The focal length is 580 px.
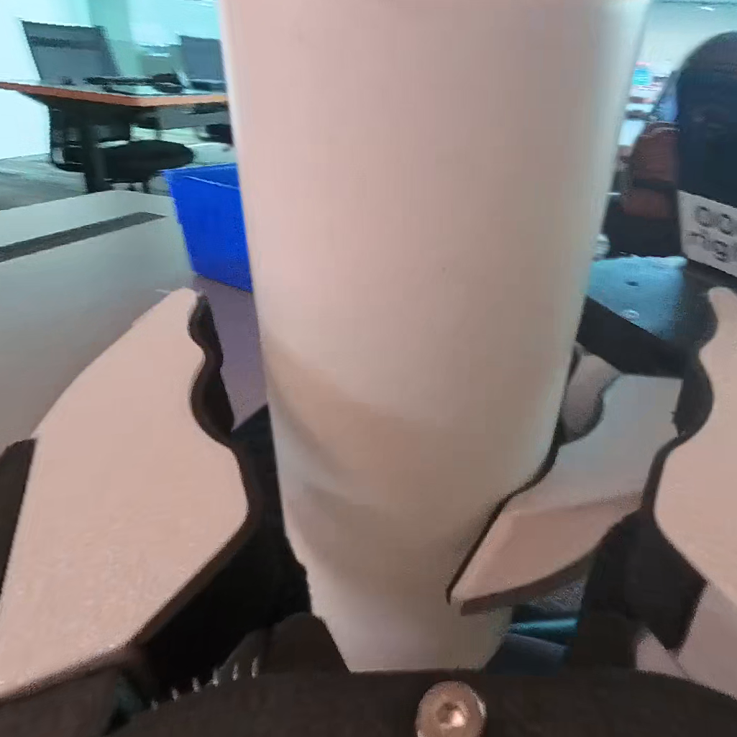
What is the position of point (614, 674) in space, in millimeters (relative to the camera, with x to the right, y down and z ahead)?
(23, 28, 52)

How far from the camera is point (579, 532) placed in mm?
123

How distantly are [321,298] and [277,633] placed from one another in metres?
0.050

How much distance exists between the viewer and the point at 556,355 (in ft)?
0.350

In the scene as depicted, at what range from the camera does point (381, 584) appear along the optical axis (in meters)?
0.134

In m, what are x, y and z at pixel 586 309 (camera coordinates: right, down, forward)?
(0.077, -0.020, 0.191)

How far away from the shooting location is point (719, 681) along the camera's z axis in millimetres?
63

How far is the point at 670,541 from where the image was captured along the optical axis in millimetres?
65

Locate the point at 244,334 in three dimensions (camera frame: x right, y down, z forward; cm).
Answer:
(-9.4, -2.9, 48.8)

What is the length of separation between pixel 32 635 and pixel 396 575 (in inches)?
3.07

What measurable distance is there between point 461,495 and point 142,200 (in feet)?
2.988

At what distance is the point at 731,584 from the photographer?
0.060m

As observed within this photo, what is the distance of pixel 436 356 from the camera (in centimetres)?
9.7

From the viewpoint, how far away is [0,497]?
0.084m

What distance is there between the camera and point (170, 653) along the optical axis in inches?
2.68
